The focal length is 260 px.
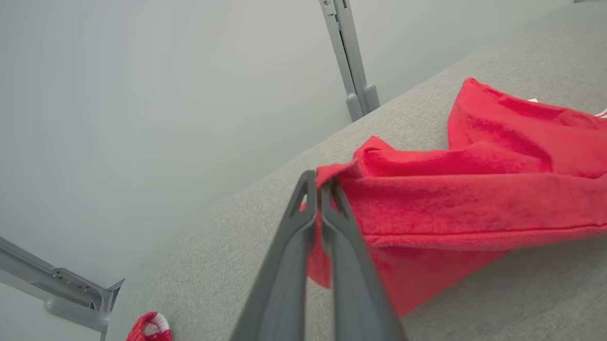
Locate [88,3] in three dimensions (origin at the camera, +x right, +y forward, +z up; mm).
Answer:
(-403, 458, 314)

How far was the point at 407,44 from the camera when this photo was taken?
76.5 cm

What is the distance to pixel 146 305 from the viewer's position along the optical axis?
0.322 metres

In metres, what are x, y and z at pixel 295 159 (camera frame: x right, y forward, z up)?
(-0.013, 0.428, 0.019)

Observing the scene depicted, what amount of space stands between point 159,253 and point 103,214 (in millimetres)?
408

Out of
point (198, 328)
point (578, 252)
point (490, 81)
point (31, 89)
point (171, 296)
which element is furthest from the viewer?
point (31, 89)

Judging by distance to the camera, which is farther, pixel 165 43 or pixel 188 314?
pixel 165 43

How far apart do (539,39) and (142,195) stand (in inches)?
36.89

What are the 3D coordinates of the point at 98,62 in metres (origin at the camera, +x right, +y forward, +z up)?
(-0.418, 0.508, 0.221)

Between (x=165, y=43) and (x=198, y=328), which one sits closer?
(x=198, y=328)

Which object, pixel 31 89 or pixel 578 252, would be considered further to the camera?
pixel 31 89

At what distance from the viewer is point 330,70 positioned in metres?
0.716

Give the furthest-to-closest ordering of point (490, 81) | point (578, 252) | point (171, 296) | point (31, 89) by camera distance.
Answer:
1. point (31, 89)
2. point (490, 81)
3. point (171, 296)
4. point (578, 252)

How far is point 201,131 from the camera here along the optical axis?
659mm

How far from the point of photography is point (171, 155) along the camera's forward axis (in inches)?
25.90

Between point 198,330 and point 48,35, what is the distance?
0.592 meters

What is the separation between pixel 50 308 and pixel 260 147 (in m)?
0.626

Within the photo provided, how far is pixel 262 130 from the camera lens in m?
0.724

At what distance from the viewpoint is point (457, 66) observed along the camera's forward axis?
0.454 meters

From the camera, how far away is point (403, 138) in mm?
355

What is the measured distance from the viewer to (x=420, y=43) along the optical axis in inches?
30.74

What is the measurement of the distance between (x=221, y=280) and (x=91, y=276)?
2.323ft

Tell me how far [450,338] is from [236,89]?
63.1cm
